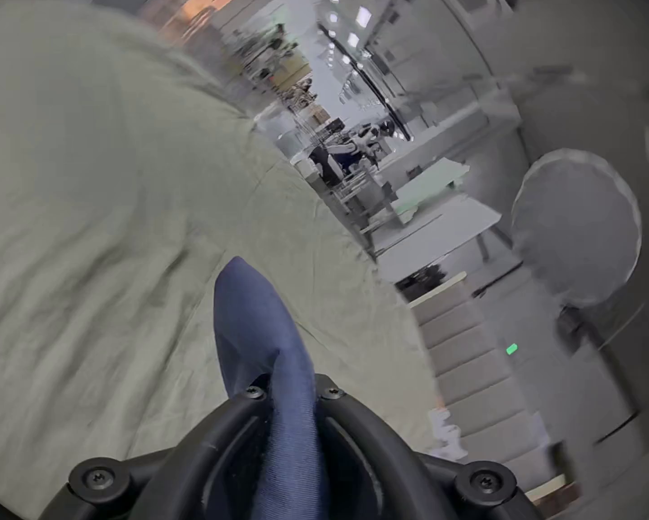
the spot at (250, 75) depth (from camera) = 471.3 cm
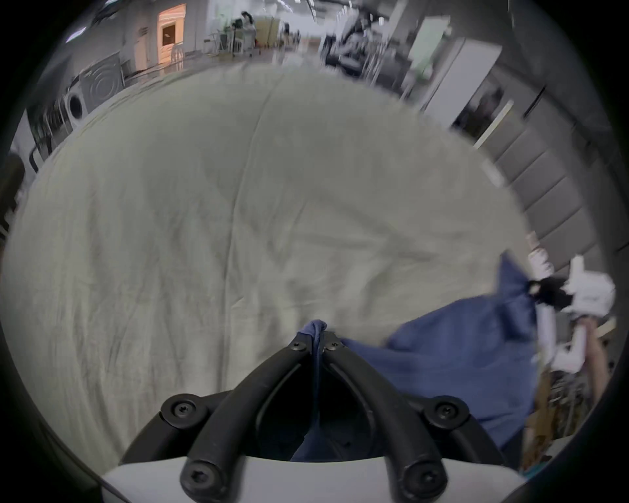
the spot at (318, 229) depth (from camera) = 17.2 cm
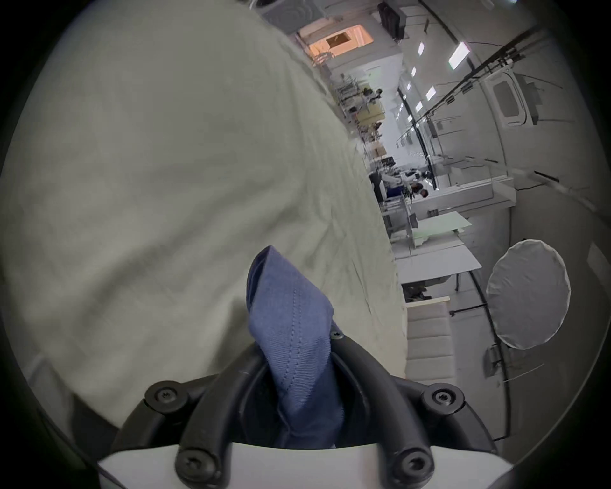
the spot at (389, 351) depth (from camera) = 59.8 cm
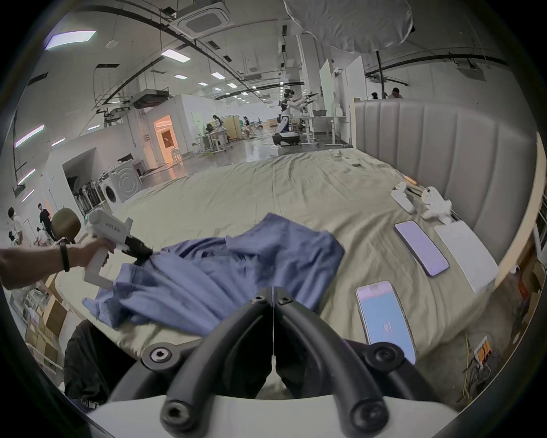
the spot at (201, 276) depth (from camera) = 28.0 cm
